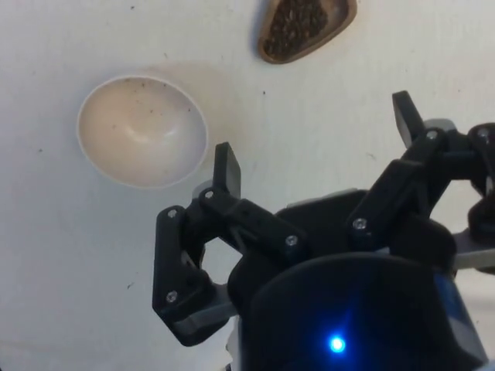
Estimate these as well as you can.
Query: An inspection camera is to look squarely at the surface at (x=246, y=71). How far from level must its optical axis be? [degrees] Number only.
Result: 90
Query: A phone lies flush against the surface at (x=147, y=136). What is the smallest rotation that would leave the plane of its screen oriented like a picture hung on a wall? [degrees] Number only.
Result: 65
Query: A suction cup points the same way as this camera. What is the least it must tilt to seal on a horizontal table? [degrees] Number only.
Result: 35
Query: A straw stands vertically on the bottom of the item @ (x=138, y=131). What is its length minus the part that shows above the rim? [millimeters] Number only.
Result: 51
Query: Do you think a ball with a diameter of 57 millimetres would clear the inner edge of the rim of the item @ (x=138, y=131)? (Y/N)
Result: Y
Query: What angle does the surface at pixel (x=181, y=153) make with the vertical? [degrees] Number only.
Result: 28
